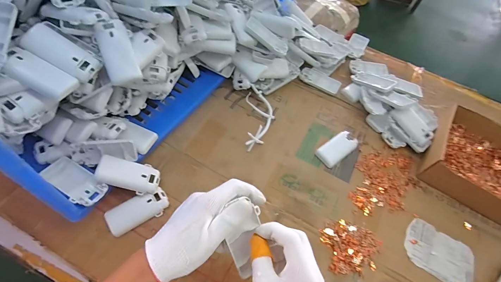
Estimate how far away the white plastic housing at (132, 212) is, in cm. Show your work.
Edges: (107, 226), (167, 195)
Real size ≈ 11.0 cm
Size in the image = √((167 − 107)² + (226 − 195)²) = 68 px
Focal length ≈ 280 px
Depth = focal length × real size ÷ size in the image = 280 × 11.0 ÷ 68 = 45.3 cm
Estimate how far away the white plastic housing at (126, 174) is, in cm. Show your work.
Edges: (97, 165), (158, 184)
Real size ≈ 10.5 cm
Size in the image = √((158 − 97)² + (184 − 165)²) = 64 px
Depth = focal length × real size ÷ size in the image = 280 × 10.5 ÷ 64 = 45.9 cm
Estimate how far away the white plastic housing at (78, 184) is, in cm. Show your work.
Edges: (51, 163), (98, 201)
Real size ≈ 9.4 cm
Size in the image = √((98 − 51)² + (201 − 163)²) = 60 px
Depth = focal length × real size ÷ size in the image = 280 × 9.4 ÷ 60 = 43.9 cm
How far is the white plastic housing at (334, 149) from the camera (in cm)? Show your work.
Edges: (324, 165), (356, 139)
Real size ≈ 8.2 cm
Size in the image = √((356 − 324)² + (165 − 139)²) = 41 px
Depth = focal length × real size ÷ size in the image = 280 × 8.2 ÷ 41 = 56.0 cm
